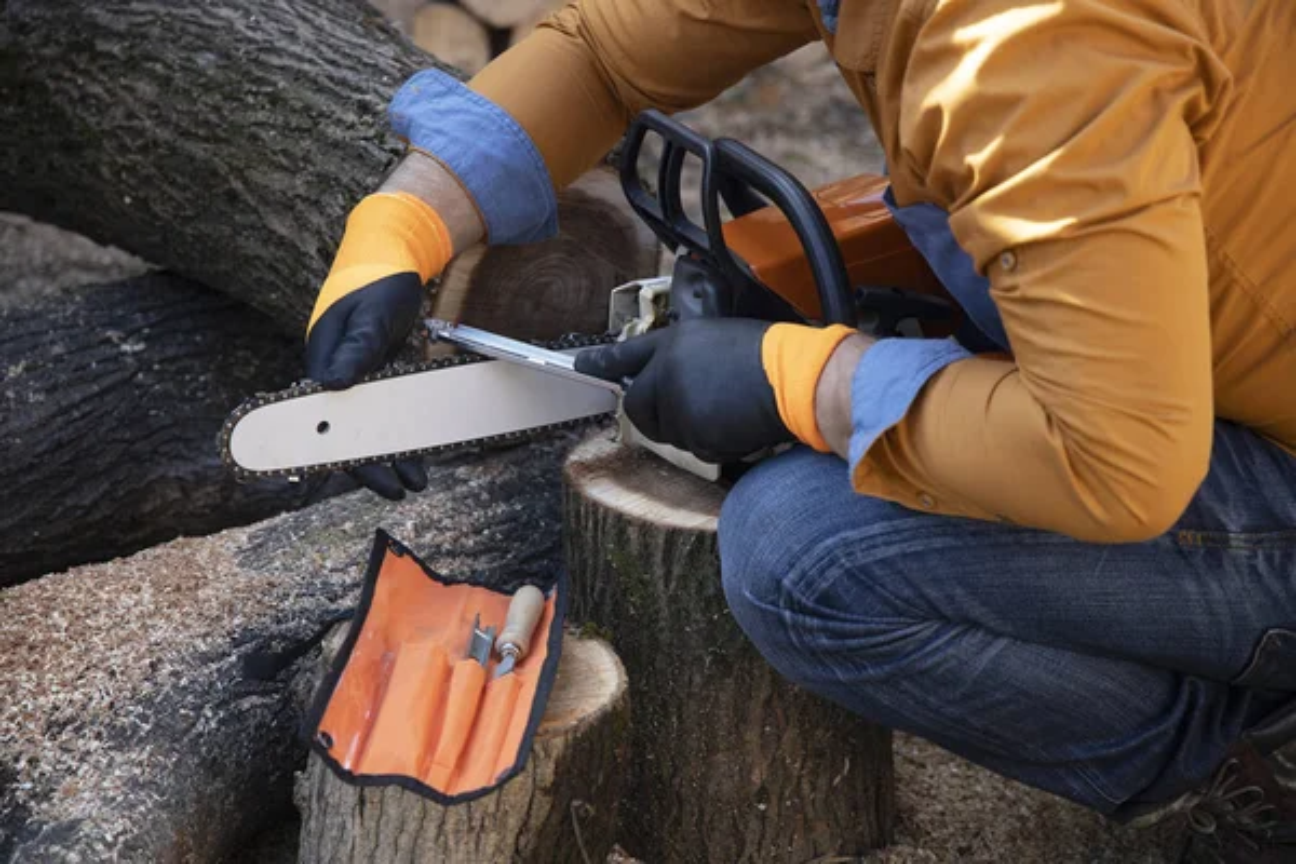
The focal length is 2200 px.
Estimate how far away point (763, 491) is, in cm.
176.2
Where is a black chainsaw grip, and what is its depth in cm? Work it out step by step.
Pixel: (795, 217)
Edges: (713, 143), (854, 325)
Apparent span = sqrt((854 - 713)^2 + (325 - 143)^2) = 230 px
Actual span: about 18.2 cm
Depth = focal length * actual span / apparent span = 2200 * 18.2 / 230 = 174.1 cm
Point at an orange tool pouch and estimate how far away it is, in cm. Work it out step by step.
Pixel: (430, 685)
Edges: (385, 785), (474, 586)
Apparent span = sqrt((474 - 385)^2 + (785 - 586)^2) = 218 px
Actual span: about 17.6 cm
Depth = focal length * actual span / apparent span = 2200 * 17.6 / 218 = 177.6 cm
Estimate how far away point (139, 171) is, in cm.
257.5
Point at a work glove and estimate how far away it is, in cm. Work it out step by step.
Pixel: (376, 307)
Edges: (357, 480), (387, 193)
Apparent span = sqrt((387 - 357)^2 + (480 - 193)^2) = 289 px
Actual span: about 24.5 cm
Depth = focal length * actual span / apparent span = 2200 * 24.5 / 289 = 186.5 cm
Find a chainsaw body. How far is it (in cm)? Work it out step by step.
Pixel: (780, 240)
Edges: (621, 167), (957, 318)
Apparent span = sqrt((957 - 621)^2 + (318 - 167)^2) = 368 px
Actual span: about 30.8 cm
Depth = focal length * actual span / apparent span = 2200 * 30.8 / 368 = 184.1 cm
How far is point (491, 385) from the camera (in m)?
1.908
